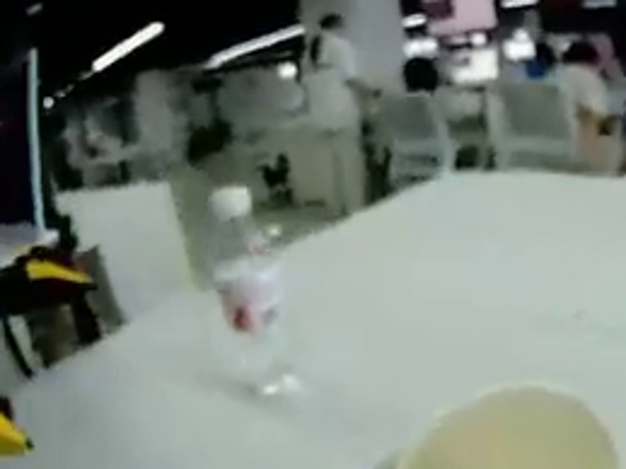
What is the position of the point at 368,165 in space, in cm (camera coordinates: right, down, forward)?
(40.6, -51.1, 376.1)

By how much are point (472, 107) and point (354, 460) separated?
311.1 cm

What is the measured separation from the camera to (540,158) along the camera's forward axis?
2.517 meters

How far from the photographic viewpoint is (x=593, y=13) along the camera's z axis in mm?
2627

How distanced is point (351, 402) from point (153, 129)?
5.114m

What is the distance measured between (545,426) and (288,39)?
17.851ft

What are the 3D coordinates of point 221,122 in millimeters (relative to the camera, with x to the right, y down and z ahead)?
(-952, -1148, 5122)

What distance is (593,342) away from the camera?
38.9 centimetres

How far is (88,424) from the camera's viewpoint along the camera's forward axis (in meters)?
0.439

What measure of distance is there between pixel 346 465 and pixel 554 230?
19.62 inches

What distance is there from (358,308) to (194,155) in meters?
4.857

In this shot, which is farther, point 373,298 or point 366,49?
point 366,49

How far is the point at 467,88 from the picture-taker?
3.096 m

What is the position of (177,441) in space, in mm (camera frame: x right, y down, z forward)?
(-116, 169, 392)

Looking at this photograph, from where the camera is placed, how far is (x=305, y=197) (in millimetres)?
4252

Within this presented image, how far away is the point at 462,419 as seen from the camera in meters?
0.122

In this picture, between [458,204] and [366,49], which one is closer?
[458,204]

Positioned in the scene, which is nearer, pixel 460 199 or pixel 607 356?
pixel 607 356

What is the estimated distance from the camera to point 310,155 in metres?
4.032

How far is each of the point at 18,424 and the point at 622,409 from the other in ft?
1.847

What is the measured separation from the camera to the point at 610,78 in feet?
7.433

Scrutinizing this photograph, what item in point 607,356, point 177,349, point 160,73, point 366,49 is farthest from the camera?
point 160,73

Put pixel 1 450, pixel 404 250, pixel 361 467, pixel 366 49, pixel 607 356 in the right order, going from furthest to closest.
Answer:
pixel 366 49, pixel 404 250, pixel 607 356, pixel 361 467, pixel 1 450
